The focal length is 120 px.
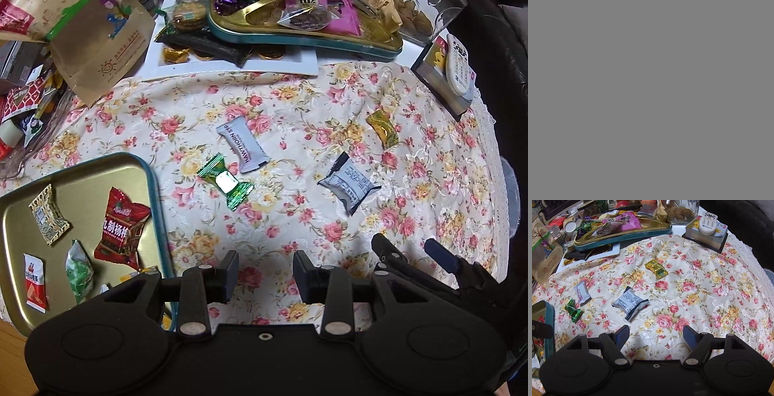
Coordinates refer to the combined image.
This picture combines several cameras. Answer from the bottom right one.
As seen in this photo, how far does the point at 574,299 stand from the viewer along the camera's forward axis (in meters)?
0.247

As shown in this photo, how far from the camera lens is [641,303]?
209mm

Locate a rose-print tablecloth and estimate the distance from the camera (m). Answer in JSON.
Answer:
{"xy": [695, 282], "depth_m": 0.241}

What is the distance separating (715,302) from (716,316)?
3.0 cm

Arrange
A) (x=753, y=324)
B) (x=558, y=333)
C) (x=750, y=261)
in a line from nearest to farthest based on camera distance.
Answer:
(x=753, y=324)
(x=558, y=333)
(x=750, y=261)

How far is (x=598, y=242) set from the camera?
0.894 feet

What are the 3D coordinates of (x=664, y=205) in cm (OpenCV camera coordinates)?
(3.6, -31.0, 31.7)

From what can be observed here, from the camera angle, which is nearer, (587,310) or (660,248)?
(587,310)

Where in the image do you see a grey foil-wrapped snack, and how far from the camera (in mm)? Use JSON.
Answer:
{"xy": [630, 303], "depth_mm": 206}

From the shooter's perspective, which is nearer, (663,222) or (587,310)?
(587,310)

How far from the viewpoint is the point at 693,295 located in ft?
0.733

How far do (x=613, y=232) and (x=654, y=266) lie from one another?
14.8cm

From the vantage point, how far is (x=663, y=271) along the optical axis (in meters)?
0.247

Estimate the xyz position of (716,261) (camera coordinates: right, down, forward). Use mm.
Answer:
(156, -90, 259)

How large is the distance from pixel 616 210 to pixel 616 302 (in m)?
0.292

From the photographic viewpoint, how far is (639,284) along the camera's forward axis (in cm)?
24.7

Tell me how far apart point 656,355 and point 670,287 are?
132mm

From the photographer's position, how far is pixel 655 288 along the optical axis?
0.239 meters

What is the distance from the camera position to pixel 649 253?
0.903ft
